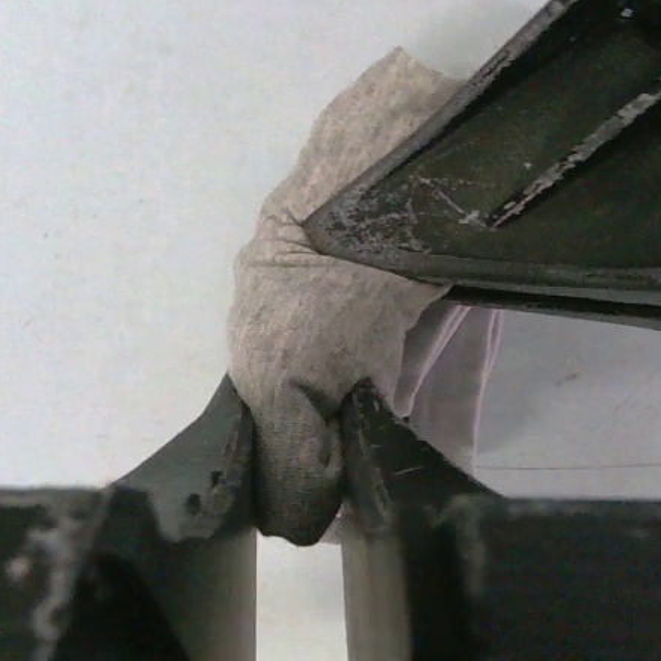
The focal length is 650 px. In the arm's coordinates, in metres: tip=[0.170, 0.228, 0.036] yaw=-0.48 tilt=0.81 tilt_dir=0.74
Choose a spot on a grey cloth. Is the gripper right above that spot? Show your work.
Grey cloth: pixel (337, 322)
Spot straight below the gripper: (269, 353)
Offset right in the image ≈ -0.003 m
Offset up in the image ≈ 0.017 m
Image right, in the arm's axes = (cos(yaw), sin(yaw)) = (cos(-0.48), sin(-0.48)) = (0.887, -0.462)
Image up, in the arm's axes = (-sin(yaw), cos(yaw)) = (0.462, 0.887)
Move = offset right * image right + offset up * image up = -0.003 * (0.887, -0.462) + 0.017 * (0.462, 0.887) = (0.005, 0.016) m
New position = tip + move = (0.170, 0.228) + (0.005, 0.016) = (0.175, 0.244) m
Distance to move = sqrt(0.005^2 + 0.016^2) = 0.017 m
Lined up (within 0.02 m)? 0.017 < 0.02, so yes
